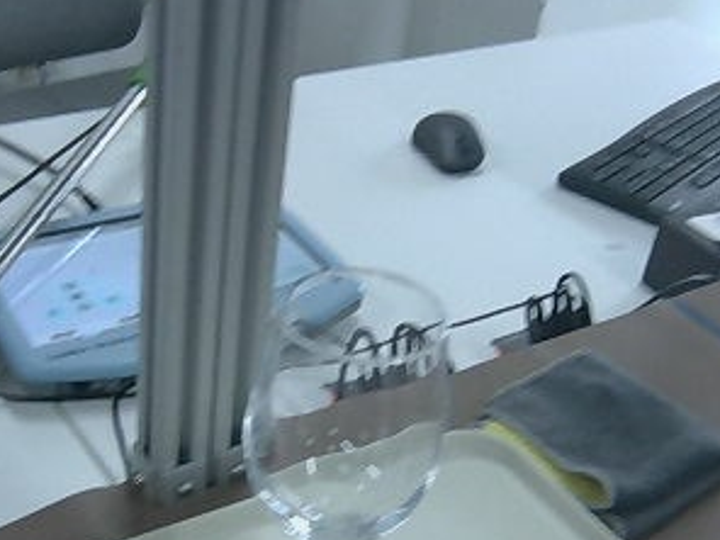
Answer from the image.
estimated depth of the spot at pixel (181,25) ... 0.47 meters
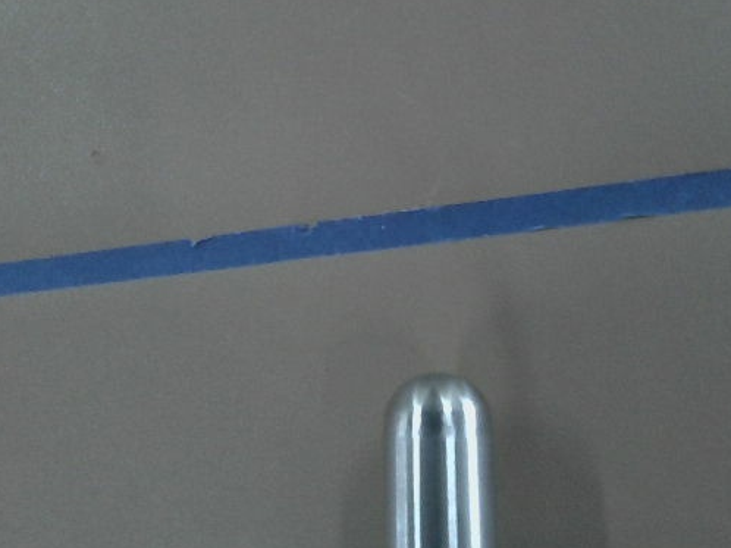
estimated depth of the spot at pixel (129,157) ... 0.20 meters
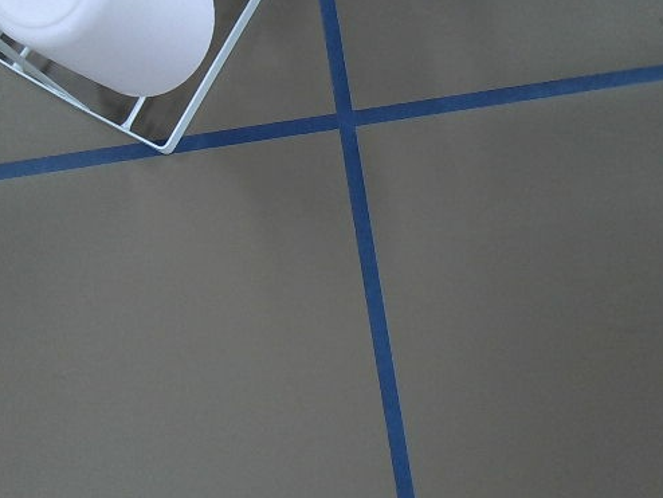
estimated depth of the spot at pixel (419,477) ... 0.37 meters
